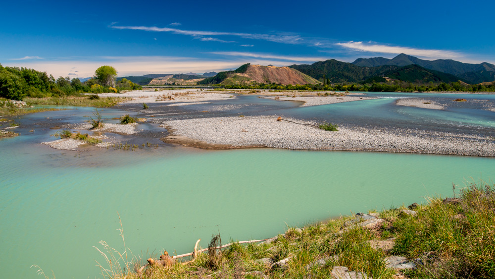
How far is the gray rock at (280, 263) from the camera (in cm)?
370.3
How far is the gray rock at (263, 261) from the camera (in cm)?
399.2
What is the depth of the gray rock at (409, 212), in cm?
551.2
